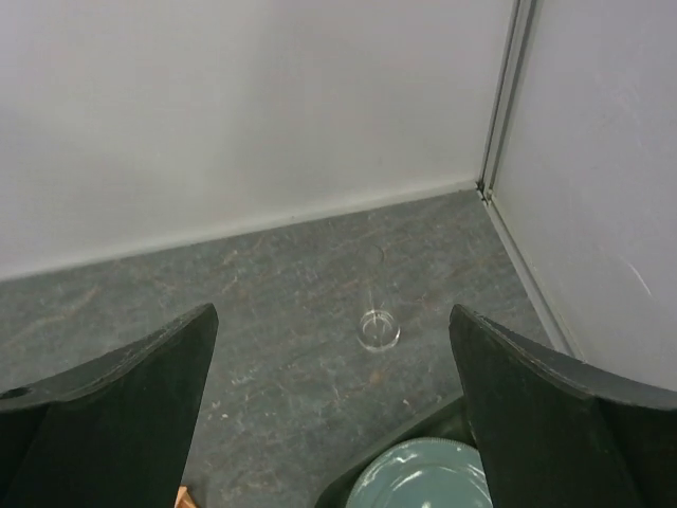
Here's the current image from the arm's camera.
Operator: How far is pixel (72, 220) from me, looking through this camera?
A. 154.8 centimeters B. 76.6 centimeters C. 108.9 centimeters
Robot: B
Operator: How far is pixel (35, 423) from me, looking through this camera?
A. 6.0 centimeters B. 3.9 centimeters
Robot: A
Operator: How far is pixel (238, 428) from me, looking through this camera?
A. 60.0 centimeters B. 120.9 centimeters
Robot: A
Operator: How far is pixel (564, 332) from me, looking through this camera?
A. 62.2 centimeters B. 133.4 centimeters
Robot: A
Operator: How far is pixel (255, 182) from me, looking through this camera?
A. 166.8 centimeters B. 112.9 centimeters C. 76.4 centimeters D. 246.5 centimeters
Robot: C
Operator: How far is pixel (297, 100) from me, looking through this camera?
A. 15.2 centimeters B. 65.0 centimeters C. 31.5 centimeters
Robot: B
